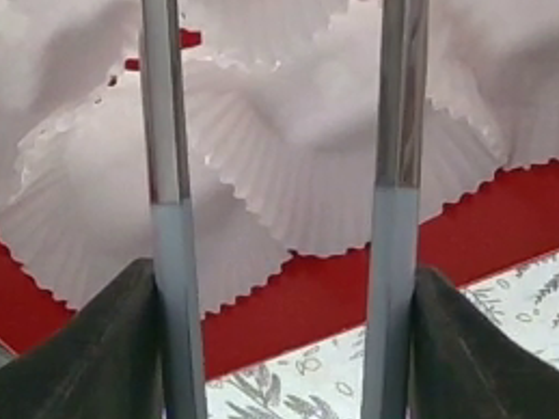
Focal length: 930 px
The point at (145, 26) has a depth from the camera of 14 cm.
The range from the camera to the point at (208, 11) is 21 cm.
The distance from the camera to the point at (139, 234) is 27 cm.
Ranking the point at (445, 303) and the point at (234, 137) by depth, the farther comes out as the point at (234, 137).
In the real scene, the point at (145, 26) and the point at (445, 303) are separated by 6 cm, point to point.
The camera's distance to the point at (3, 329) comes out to 24 cm.
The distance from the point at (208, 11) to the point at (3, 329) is 9 cm.
